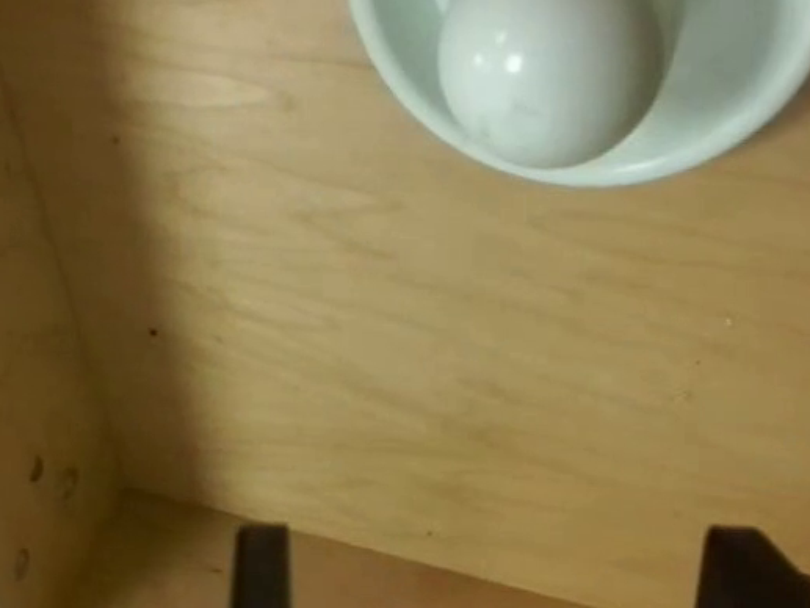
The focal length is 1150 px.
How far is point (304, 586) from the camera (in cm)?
44.2
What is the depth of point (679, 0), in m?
0.21
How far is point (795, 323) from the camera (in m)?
0.29
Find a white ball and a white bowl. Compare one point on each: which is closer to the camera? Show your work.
White ball: at (550, 63), depth ≈ 19.8 cm
White bowl: at (759, 24), depth ≈ 21.8 cm
Comparison: 19.8 < 21.8
Answer: white ball
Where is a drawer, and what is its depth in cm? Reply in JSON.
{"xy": [522, 354], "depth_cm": 33.8}
